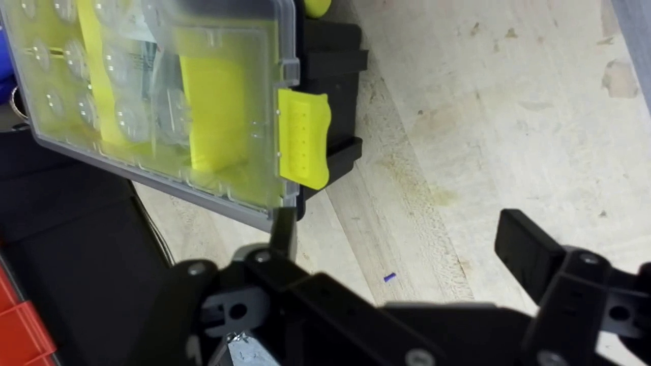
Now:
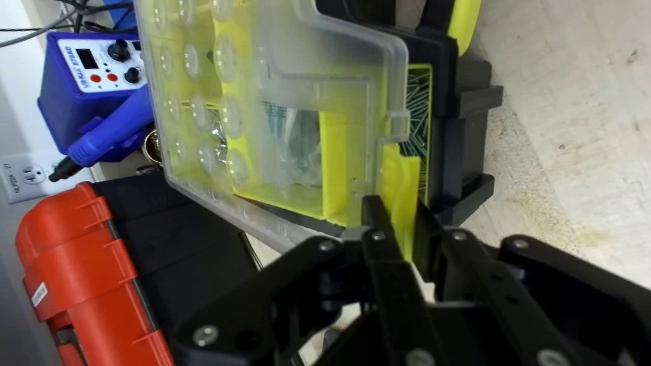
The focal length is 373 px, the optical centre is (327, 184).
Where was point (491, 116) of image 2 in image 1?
[362, 80]
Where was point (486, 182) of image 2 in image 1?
[357, 143]
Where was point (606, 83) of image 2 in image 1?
[455, 53]
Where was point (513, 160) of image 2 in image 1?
[381, 124]
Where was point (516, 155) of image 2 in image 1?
[384, 120]
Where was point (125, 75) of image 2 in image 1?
out of view
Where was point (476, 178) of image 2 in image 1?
[347, 140]
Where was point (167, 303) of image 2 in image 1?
[40, 271]
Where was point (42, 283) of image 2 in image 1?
out of view
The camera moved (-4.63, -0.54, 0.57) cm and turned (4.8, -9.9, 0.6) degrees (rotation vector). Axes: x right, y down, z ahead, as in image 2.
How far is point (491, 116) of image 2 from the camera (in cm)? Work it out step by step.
Match in image 1: (362, 80)
Lens distortion: small
Corrected for the turn = (362, 80) rotated by (-4.8, 9.9, -0.6) degrees = (426, 110)
Shift in x = 426 - 491 = -65 px
Pixels from centre = 426 - 327 = 99 px
Depth = (focal length · move right - pixels from centre · move ahead) / shift = (373 · (-4.63) - 99 · 0.57) / (-65) = (-1726.99 - 56.43) / (-65) = -1783.42 / (-65) = 27.4 cm
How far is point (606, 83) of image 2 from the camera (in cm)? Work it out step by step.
Match in image 1: (455, 53)
Lens distortion: small
Corrected for the turn = (455, 53) rotated by (-4.8, 9.9, -0.6) degrees = (526, 77)
Shift in x = 526 - 606 = -80 px
Pixels from centre = 526 - 327 = 199 px
Depth = (focal length · move right - pixels from centre · move ahead) / shift = (373 · (-4.63) - 199 · 0.57) / (-80) = (-1726.99 - 113.43) / (-80) = -1840.42 / (-80) = 23.0 cm
